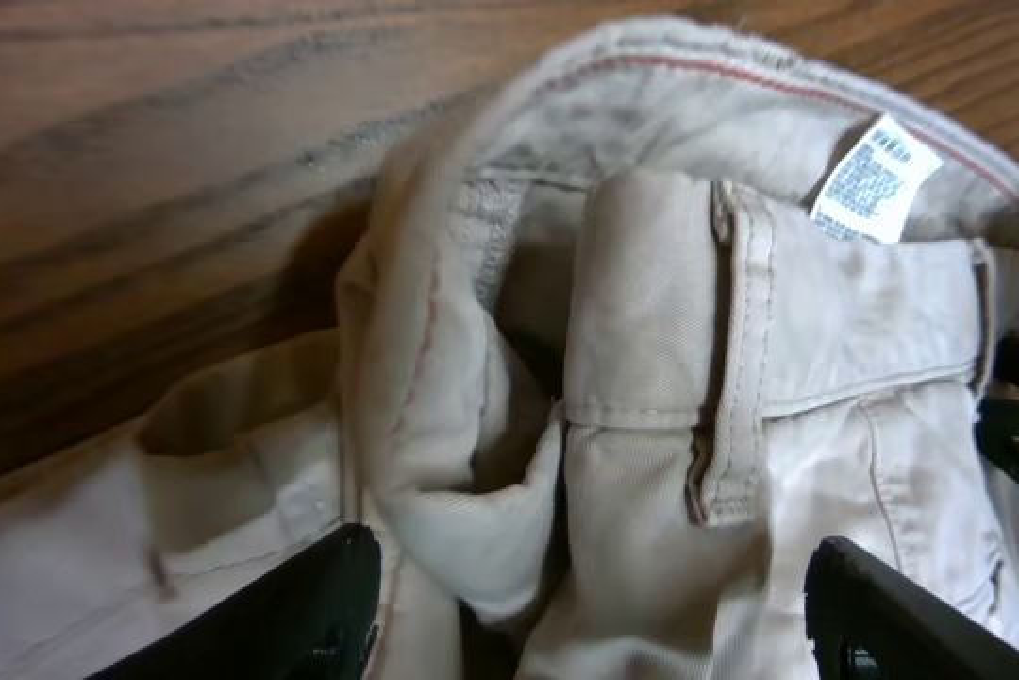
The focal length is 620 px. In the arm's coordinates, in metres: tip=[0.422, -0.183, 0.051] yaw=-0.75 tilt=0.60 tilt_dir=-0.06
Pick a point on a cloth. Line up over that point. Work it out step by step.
Cloth: pixel (636, 388)
Where the gripper would land: (592, 558)
Gap right in the picture ≈ 0.008 m
Gap up in the picture ≈ 0.027 m
Picture right, in the arm's axes = (cos(yaw), sin(yaw)) = (cos(-0.75), sin(-0.75)) = (0.732, -0.682)
Picture up, in the arm's axes = (-sin(yaw), cos(yaw)) = (0.682, 0.732)
Move = gap right * picture right + gap up * picture up = 0.008 * (0.732, -0.682) + 0.027 * (0.682, 0.732) = (0.024, 0.014) m
Target = tip + move = (0.422, -0.183) + (0.024, 0.014) = (0.446, -0.169) m
Length of the move = sqrt(0.024^2 + 0.014^2) = 0.028 m
Lined up before the move (within 0.02 m)? 0.028 >= 0.02, so no
